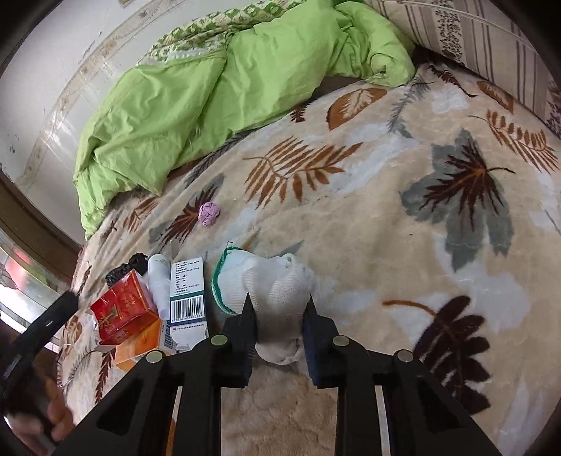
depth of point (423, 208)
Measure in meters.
Around 0.146 meters

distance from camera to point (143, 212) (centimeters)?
Around 39.7 centimeters

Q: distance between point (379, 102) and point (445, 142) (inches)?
Around 6.1 inches

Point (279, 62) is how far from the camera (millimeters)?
Around 319 millimeters

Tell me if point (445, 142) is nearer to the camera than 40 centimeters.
Yes

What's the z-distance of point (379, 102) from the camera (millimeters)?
Around 266 millimeters

